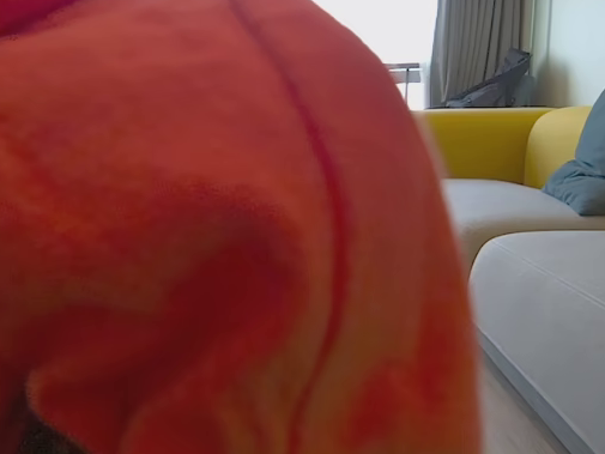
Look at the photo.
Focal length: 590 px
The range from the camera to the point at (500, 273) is 154 cm.
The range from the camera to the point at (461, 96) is 335 cm.
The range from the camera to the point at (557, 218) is 180 cm.
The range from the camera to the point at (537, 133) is 260 cm.
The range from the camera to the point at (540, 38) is 323 cm.
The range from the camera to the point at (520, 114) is 267 cm.
